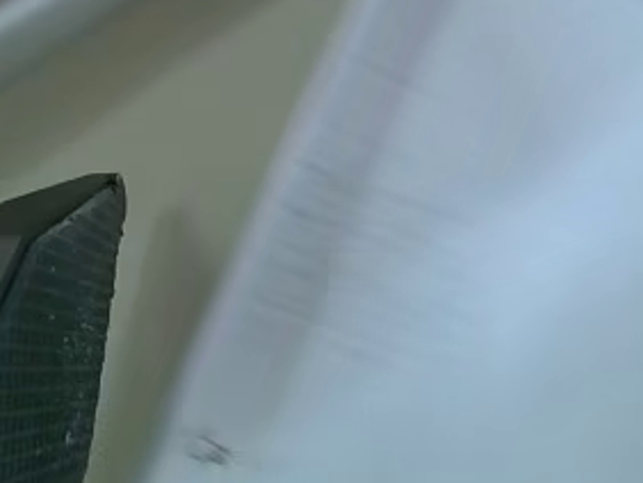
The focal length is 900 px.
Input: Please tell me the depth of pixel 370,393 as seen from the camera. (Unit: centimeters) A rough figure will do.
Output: Roughly 12 cm.
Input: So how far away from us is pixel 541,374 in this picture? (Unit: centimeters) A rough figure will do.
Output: Roughly 13 cm.
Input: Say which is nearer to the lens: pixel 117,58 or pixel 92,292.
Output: Pixel 92,292.
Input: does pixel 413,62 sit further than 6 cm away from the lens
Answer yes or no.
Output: Yes.
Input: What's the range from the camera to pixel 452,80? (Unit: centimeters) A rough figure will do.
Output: Roughly 13 cm.
